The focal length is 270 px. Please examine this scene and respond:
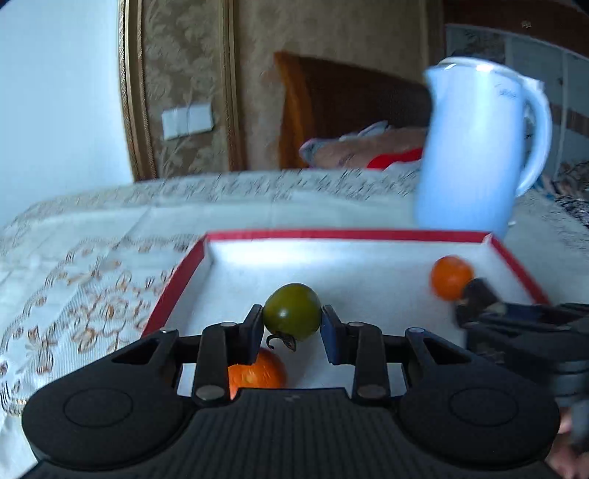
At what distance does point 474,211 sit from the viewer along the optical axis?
28.3 centimetres

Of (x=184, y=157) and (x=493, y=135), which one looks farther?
(x=184, y=157)

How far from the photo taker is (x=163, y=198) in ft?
1.490

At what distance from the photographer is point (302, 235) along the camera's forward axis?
0.271 metres

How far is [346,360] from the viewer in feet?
0.334

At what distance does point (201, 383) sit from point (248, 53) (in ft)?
3.819

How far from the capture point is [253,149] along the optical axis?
1103 millimetres

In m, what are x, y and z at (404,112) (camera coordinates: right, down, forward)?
(0.799, -0.940, 1.682)

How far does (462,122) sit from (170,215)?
1.375 feet

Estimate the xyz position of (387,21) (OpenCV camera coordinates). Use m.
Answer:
(0.694, -1.608, 1.409)

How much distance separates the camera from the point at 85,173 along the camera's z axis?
2.234 feet

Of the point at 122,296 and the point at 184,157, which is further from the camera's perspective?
the point at 184,157

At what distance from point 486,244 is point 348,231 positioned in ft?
0.552

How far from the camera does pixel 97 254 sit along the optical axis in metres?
0.303

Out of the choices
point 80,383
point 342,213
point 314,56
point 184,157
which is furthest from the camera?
point 314,56

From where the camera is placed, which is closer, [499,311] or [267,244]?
[499,311]

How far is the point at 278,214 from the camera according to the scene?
0.383 meters

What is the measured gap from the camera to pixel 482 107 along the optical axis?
230 millimetres

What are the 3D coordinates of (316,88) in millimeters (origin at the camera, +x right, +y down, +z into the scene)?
(109, -695, 1085)

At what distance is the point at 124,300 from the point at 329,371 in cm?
20.2

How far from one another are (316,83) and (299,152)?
34.9 cm

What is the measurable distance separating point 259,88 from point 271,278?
1017 mm

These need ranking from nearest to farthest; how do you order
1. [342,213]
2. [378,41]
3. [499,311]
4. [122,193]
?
[499,311] → [342,213] → [122,193] → [378,41]
